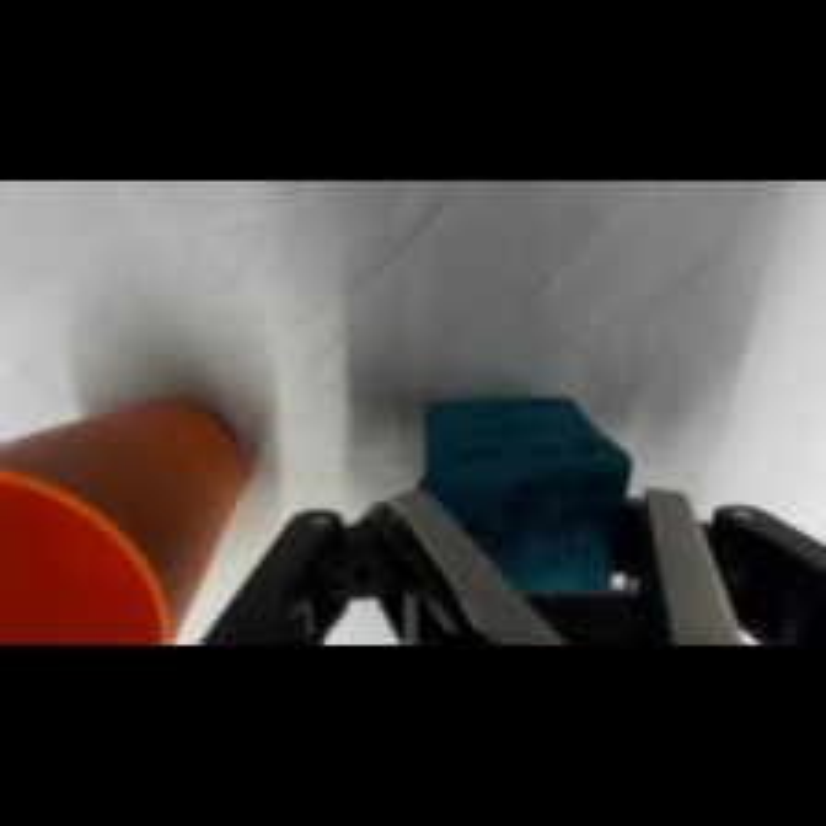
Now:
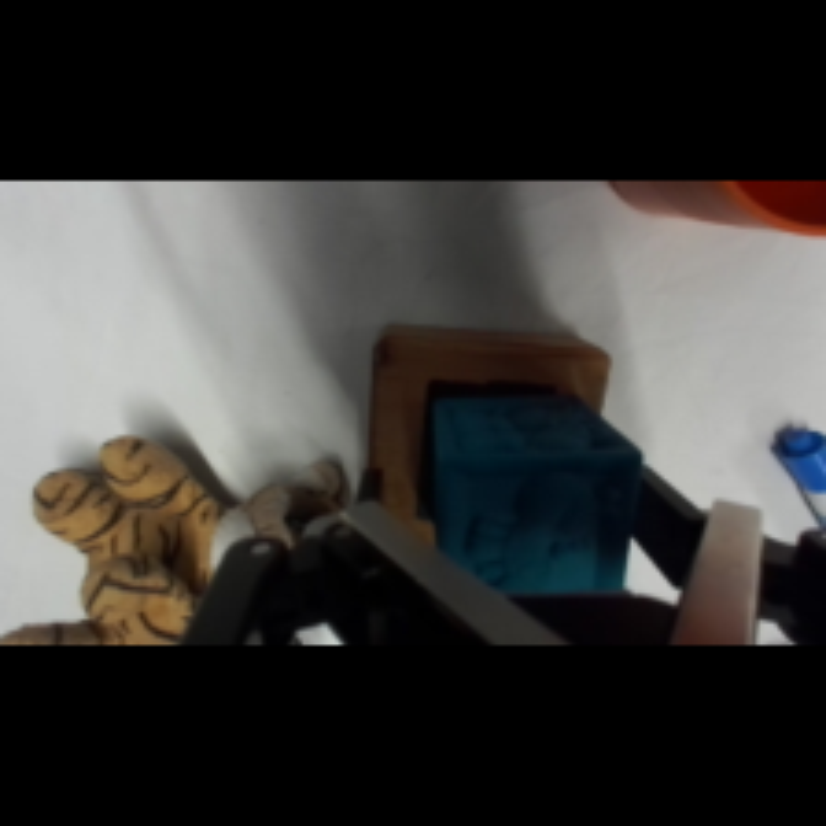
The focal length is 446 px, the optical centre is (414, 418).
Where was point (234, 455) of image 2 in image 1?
out of view
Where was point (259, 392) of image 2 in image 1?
out of view
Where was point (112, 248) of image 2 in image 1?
out of view
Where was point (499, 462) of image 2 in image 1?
moved
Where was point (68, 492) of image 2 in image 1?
out of view
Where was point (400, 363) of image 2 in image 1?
out of view
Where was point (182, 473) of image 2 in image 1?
out of view
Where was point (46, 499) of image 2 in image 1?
out of view
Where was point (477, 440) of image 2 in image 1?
moved
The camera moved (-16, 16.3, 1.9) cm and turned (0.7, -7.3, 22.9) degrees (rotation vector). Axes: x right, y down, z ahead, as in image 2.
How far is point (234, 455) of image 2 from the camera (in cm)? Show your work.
Same point in image 1: out of view, so can't triangulate
Depth ≈ 21.7 cm
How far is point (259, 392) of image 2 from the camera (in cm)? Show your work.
Same point in image 1: out of view, so can't triangulate
Depth ≈ 20.7 cm
